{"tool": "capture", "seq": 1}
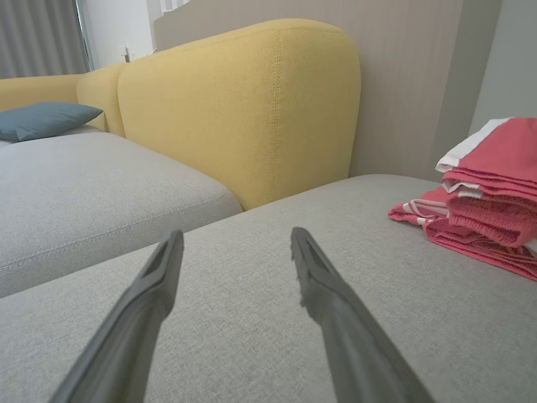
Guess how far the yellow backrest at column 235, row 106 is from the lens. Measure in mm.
~609 mm.

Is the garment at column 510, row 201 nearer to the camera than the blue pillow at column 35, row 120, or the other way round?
The garment.

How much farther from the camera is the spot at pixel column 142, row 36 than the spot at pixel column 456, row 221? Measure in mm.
~1306 mm.

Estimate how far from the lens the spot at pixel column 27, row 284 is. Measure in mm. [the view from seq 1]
~350 mm.

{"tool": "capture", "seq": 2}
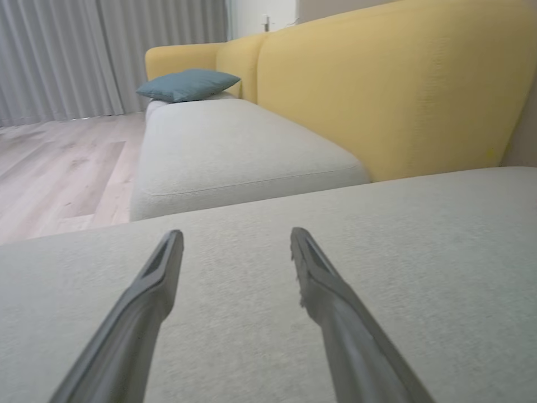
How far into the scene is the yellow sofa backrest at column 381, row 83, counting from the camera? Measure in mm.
~668 mm.

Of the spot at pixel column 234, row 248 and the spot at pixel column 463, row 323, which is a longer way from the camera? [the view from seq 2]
The spot at pixel column 234, row 248.

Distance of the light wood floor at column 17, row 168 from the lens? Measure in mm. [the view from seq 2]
~1617 mm.

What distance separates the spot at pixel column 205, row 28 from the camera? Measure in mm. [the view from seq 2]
~3222 mm.

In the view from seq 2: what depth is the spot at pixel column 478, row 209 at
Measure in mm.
~381 mm.

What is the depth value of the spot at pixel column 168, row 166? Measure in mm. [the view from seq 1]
~703 mm.

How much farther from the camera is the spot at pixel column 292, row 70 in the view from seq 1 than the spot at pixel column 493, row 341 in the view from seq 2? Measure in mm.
333 mm.

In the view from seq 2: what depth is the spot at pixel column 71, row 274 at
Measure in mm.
~268 mm.

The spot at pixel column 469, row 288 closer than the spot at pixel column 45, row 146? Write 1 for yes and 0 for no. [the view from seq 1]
1

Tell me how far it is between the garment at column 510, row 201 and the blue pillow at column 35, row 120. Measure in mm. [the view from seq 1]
~1656 mm.

